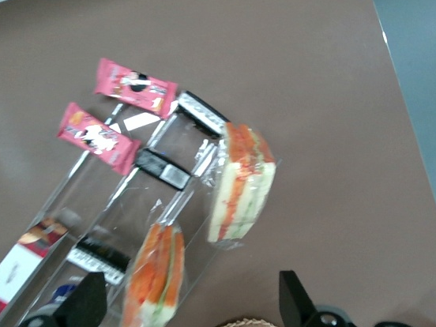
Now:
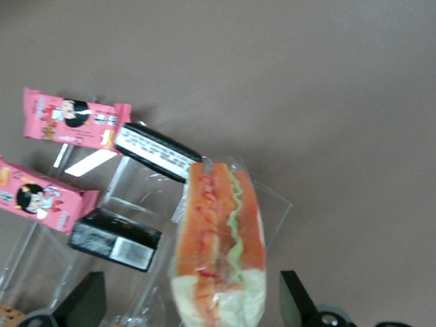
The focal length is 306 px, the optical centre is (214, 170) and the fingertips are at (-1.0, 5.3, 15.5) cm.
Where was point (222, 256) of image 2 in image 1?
[252, 157]
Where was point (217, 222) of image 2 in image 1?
[246, 148]
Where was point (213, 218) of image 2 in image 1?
[243, 146]
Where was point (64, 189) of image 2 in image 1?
[120, 135]
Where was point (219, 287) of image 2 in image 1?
[250, 172]
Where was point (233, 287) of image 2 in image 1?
[257, 173]
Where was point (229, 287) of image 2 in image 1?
[255, 173]
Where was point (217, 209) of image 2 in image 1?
[245, 143]
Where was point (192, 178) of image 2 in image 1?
[228, 129]
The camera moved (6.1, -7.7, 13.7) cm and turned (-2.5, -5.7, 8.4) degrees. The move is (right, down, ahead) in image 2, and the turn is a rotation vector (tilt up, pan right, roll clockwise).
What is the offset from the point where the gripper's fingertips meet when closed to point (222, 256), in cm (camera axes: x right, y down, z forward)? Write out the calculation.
Match in image 1: (252, 157)
Lens distortion: small
Without the rotation = (252, 157) rotated by (2.5, 5.7, -8.4) degrees = (280, 135)
Disparity in y = 135 - 256 = -121 px
Pixels from centre = 135 - 170 = -35 px
Depth = (focal length * move down - pixels from centre * move ahead) / disparity = (306 * (-7.7) - (-35) * 13.7) / (-121) = (-2356.2 - (-479.5)) / (-121) = -1876.7 / (-121) = 15.5 cm
Right of the camera = (x - centre x) * depth / focal length = (222 - 214) * 15.5 / 306 = 0.4 cm
Down from the camera = (y - centre y) * depth / focal length = (256 - 170) * 15.5 / 306 = 4.4 cm
Offset = (right, down, depth) - fingertips = (0.4, 4.4, 15.5) - (-1.0, 5.3, 15.5) = (1.4, -0.9, 0.0) cm
Is that point where the fingertips would close? yes
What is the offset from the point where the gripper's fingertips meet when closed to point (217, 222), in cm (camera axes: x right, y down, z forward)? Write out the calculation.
Match in image 1: (246, 148)
Lens distortion: small
Without the rotation = (246, 148) rotated by (2.5, 5.7, -8.4) degrees = (273, 127)
Disparity in y = 127 - 222 = -95 px
Pixels from centre = 127 - 170 = -43 px
Depth = (focal length * move down - pixels from centre * move ahead) / disparity = (306 * (-7.7) - (-43) * 13.7) / (-95) = (-2356.2 - (-589.1)) / (-95) = -1767.1 / (-95) = 18.6 cm
Right of the camera = (x - centre x) * depth / focal length = (217 - 214) * 18.6 / 306 = 0.2 cm
Down from the camera = (y - centre y) * depth / focal length = (222 - 170) * 18.6 / 306 = 3.2 cm
Offset = (right, down, depth) - fingertips = (0.2, 3.2, 18.6) - (-1.0, 5.3, 15.5) = (1.2, -2.1, 3.1) cm
Is that point where the fingertips would close? no
